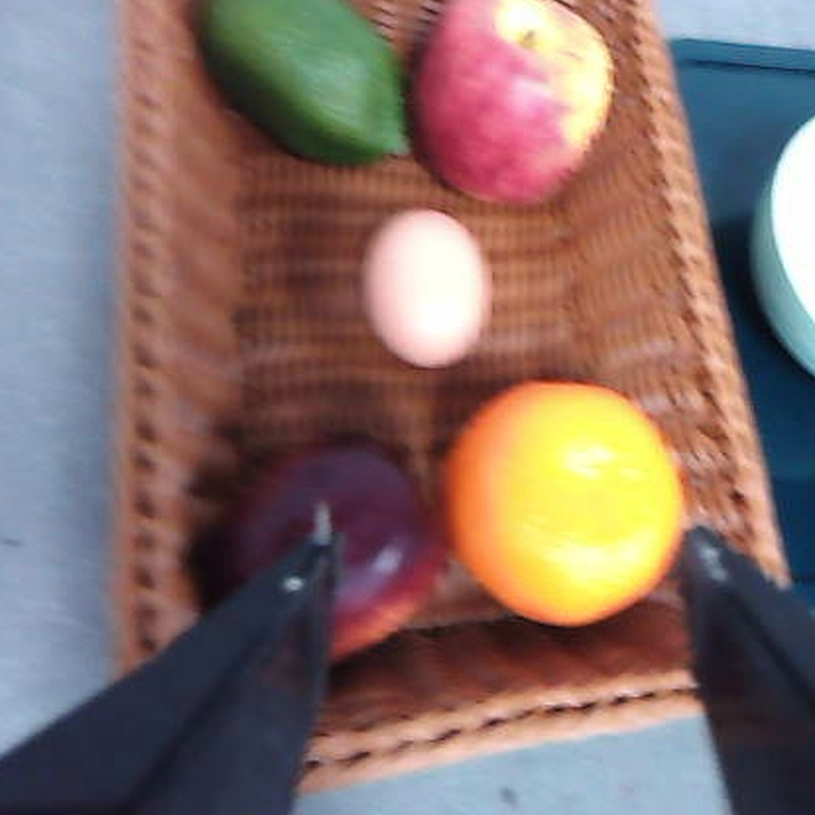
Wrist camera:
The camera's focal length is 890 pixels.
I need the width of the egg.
0.044 m.
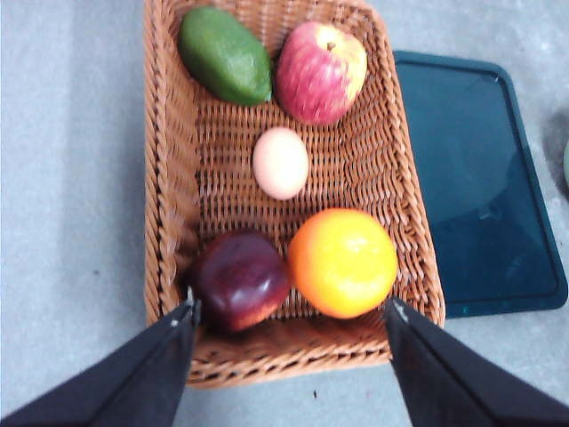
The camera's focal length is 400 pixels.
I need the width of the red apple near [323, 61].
0.067 m.
